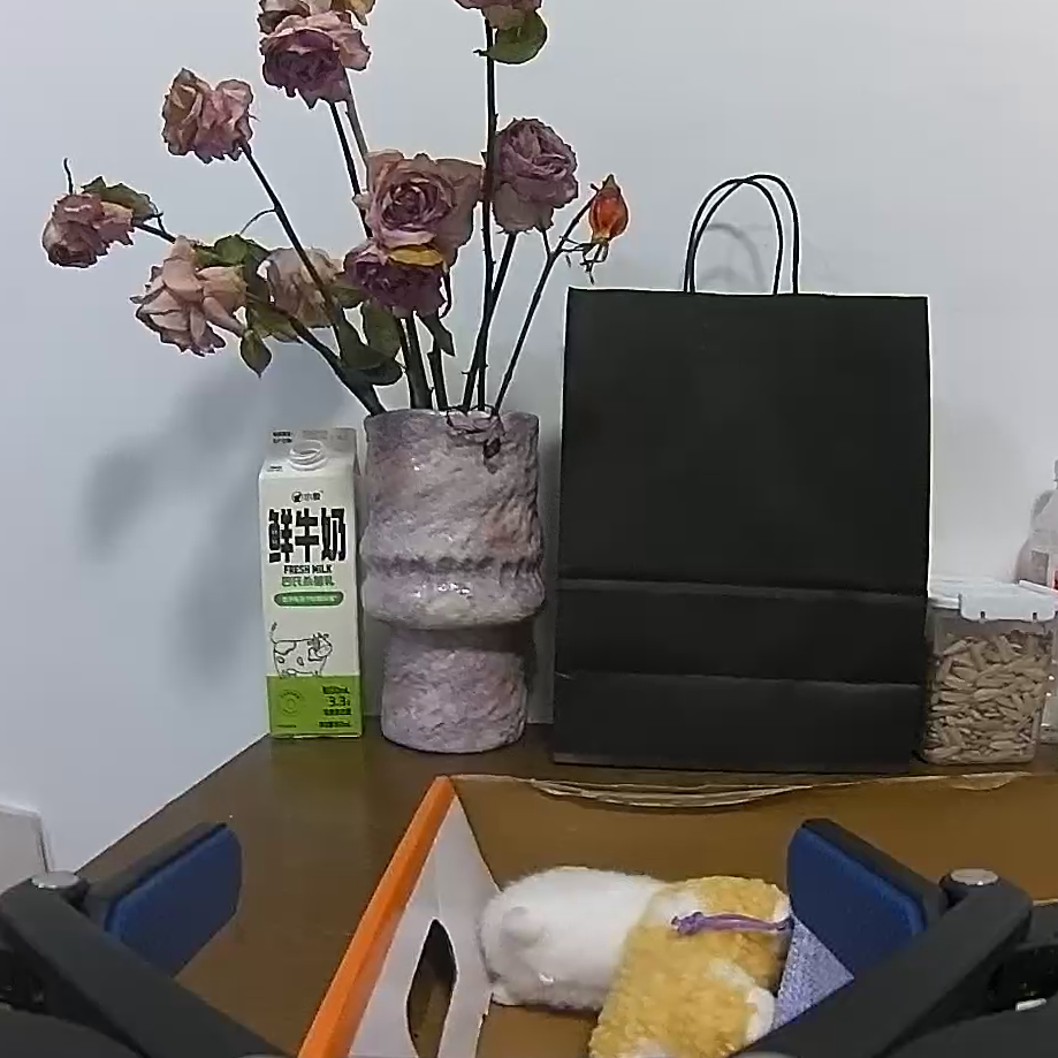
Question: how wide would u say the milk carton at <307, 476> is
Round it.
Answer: About 7 centimetres.

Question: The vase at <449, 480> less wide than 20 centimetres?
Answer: Yes.

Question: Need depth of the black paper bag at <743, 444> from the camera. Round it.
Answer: About 54 centimetres.

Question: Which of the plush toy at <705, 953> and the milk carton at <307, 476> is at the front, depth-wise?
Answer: The plush toy.

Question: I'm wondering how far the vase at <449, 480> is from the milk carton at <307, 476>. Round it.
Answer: About 12 centimetres.

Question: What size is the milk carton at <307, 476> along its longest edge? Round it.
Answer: About 23 centimetres.

